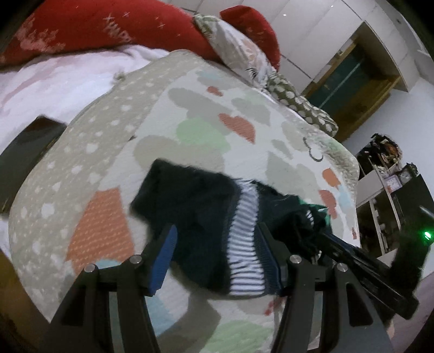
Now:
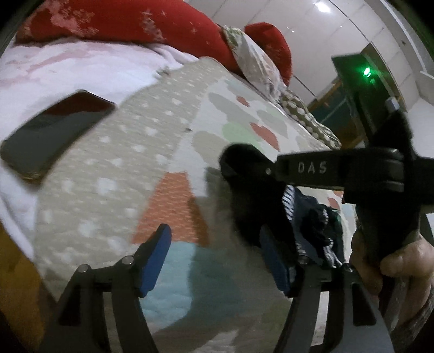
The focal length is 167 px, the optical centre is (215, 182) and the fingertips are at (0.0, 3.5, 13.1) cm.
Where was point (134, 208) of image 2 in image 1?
[67, 230]
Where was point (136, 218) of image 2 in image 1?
[68, 239]
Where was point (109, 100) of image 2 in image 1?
[62, 120]
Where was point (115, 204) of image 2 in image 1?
[54, 226]
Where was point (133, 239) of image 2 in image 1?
[67, 257]
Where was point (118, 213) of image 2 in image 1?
[55, 234]
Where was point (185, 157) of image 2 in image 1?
[121, 170]
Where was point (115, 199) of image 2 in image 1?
[53, 222]
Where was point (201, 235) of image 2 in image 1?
[126, 253]
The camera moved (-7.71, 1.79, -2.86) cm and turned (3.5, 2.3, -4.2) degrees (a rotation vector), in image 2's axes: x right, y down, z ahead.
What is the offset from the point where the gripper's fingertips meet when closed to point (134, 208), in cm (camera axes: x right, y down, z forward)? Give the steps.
Same point in image 1: (67, 230)
Lens distortion: too large to triangulate
Estimated depth ~ 12.3 cm
Right of the camera ~ -6.5 cm
Down from the camera ~ 2.2 cm
From the fingertips = (right, down, depth) - fingertips = (-6.5, 2.2, 12.3) - (0.0, 3.5, 13.1) = (-6.5, -1.3, -0.8) cm
Would the fingertips close on that exact spot? no
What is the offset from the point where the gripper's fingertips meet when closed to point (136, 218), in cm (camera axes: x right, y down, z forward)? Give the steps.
Same point in image 1: (68, 239)
Lens distortion: too large to triangulate
Estimated depth ~ 12.0 cm
Right of the camera ~ -6.3 cm
Down from the camera ~ 2.9 cm
From the fingertips = (right, down, depth) - fingertips = (-6.3, 2.9, 12.0) - (0.0, 3.5, 13.1) = (-6.3, -0.6, -1.1) cm
Would the fingertips close on that exact spot? no
